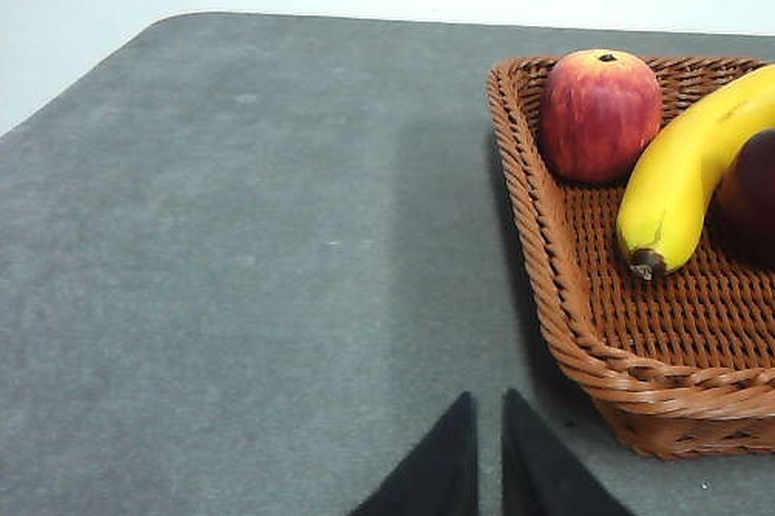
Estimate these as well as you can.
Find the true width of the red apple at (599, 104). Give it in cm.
Approximately 6.6 cm.

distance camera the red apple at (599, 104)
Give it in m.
It's roughly 0.377 m from the lens.

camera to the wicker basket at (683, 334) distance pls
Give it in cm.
The camera is 30.7 cm from the wicker basket at (683, 334).

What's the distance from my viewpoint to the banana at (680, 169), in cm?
It's 35.3 cm away.

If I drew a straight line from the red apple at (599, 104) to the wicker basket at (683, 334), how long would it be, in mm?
It comes to 137 mm.

